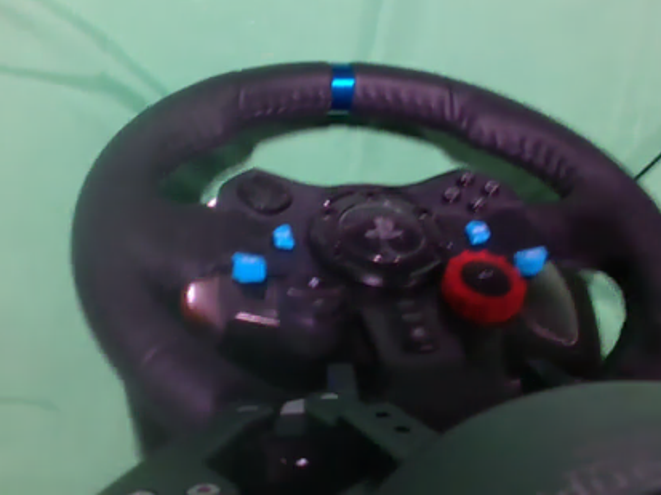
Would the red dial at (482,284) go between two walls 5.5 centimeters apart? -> Yes
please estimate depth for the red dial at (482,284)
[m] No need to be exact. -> Estimated at 0.31 meters.
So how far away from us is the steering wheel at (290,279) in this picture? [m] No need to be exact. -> Somewhere near 0.31 meters.
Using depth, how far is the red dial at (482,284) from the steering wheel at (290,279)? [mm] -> Looks like 83 millimeters.
